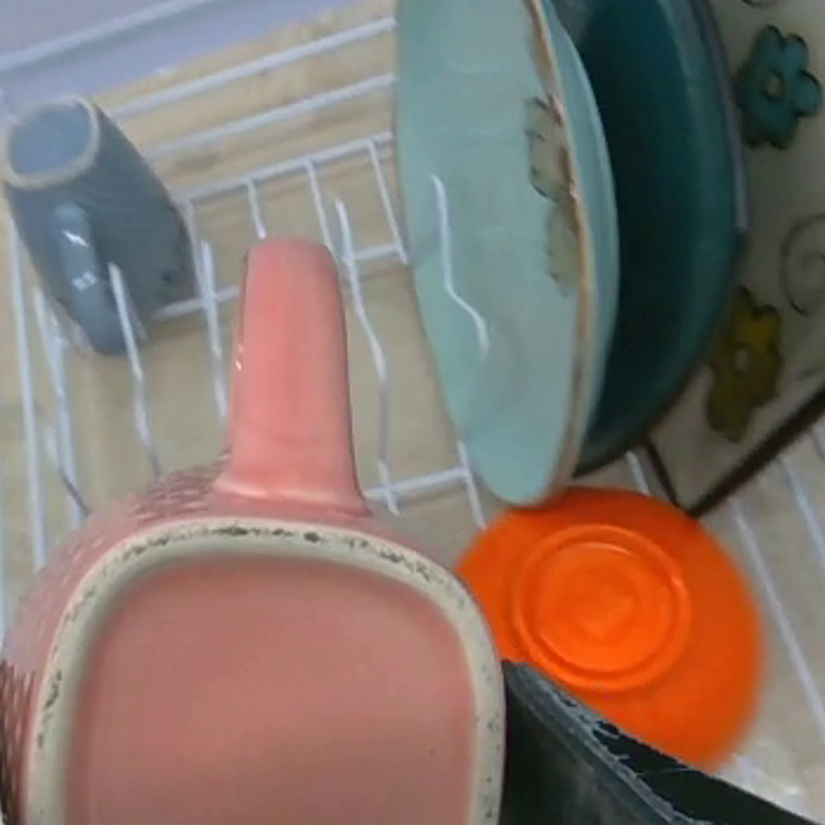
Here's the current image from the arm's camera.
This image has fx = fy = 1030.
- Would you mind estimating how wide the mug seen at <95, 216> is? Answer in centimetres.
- About 6.3 centimeters.
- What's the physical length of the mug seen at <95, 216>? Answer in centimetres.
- About 9.4 centimeters.
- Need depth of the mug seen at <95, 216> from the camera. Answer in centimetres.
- About 40.0 centimeters.
